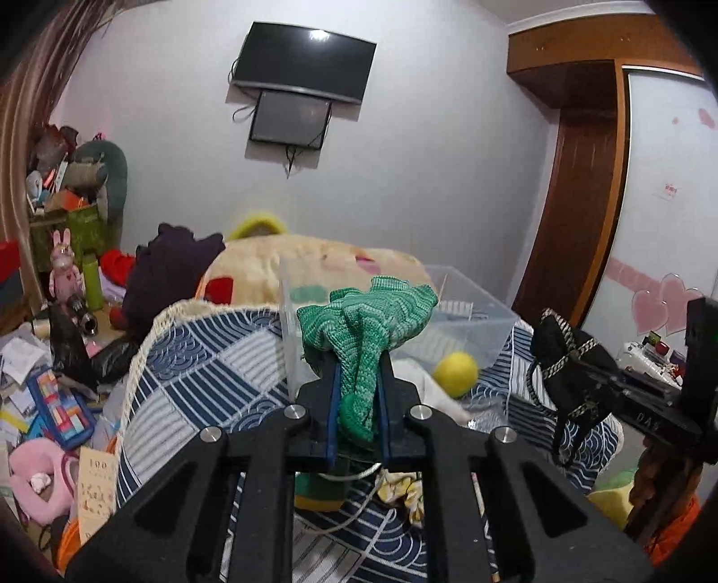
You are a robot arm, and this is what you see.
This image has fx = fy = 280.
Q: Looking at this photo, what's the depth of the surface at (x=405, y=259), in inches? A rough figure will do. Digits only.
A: 39
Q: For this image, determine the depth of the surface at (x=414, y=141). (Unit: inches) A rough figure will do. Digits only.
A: 59
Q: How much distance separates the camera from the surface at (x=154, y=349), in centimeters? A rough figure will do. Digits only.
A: 24
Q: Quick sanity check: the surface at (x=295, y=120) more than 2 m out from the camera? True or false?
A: false
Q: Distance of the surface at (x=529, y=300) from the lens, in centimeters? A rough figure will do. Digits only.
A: 206
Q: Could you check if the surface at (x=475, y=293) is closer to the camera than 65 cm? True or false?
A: true
